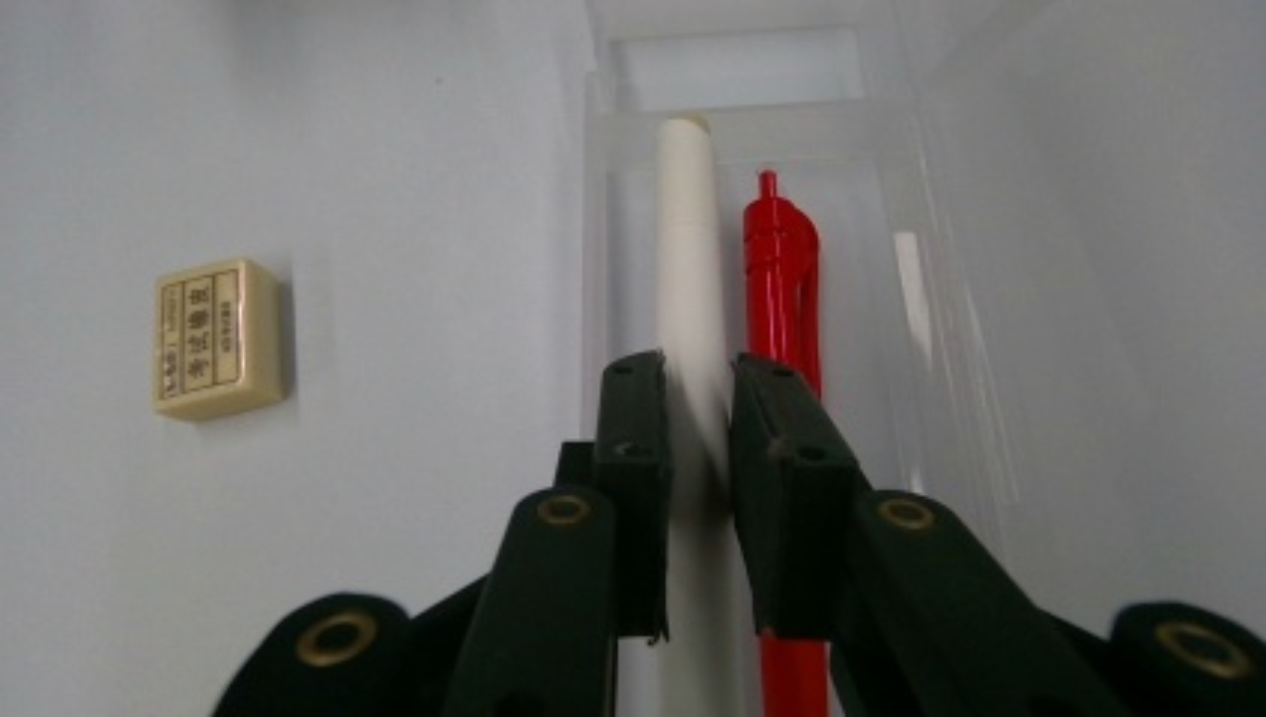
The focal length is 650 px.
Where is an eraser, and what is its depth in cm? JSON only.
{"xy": [216, 342], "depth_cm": 14.1}
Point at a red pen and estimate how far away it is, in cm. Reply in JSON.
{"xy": [780, 234], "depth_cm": 14.1}
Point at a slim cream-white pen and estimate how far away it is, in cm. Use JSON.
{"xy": [682, 318], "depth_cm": 9.7}
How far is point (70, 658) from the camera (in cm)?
13.5
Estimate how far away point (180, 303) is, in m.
0.145
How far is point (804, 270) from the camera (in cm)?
13.9
